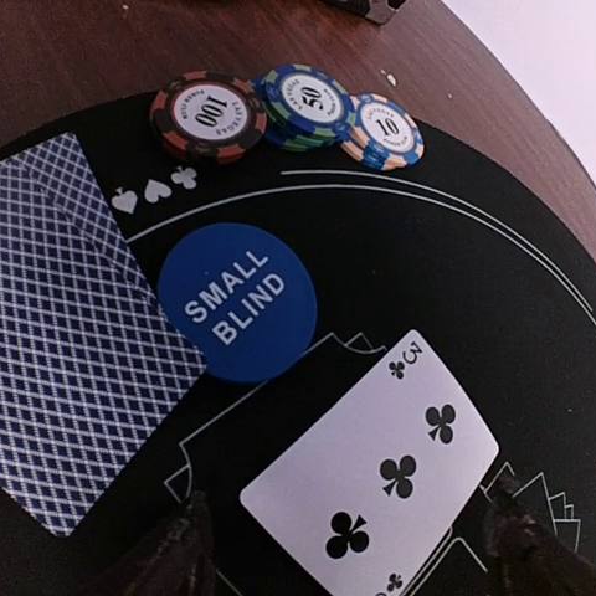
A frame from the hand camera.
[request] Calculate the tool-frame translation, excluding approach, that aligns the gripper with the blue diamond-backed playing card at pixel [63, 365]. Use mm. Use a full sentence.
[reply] To center the blue diamond-backed playing card at pixel [63, 365] on the tool axis, the gripper moves 71 millimeters to the left and 35 millimeters up.
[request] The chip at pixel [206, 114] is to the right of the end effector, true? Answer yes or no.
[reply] no
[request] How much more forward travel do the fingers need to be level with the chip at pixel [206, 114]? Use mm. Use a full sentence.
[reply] Moving straight along its axis, the tool tip reaches the level of the chip at pixel [206, 114] after 79 millimeters.
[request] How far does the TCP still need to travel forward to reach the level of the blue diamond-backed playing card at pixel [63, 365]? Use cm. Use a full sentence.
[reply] Along where the gripper points, the separation between its tips and the blue diamond-backed playing card at pixel [63, 365] is 1.1 centimeters.
